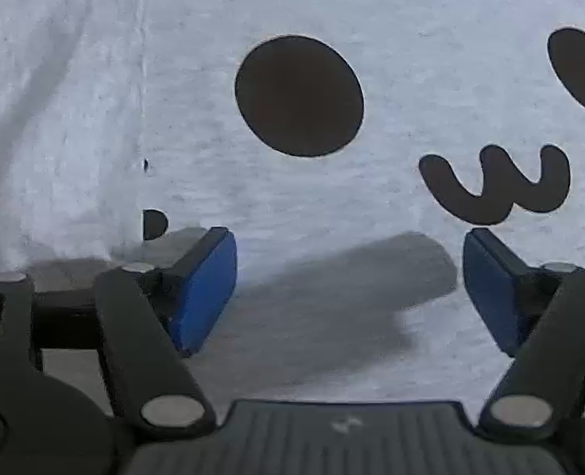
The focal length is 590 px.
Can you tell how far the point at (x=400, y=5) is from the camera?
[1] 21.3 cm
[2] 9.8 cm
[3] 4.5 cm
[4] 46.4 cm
1
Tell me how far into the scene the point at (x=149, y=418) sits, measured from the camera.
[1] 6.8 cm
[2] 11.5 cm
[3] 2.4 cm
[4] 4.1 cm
1
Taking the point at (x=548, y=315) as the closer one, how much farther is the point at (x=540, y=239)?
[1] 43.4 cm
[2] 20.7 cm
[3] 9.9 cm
3
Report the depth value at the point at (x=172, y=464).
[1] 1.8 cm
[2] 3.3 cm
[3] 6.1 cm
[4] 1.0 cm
3
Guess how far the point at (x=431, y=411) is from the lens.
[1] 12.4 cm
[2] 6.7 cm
2
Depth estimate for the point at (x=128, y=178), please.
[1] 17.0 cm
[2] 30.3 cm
1
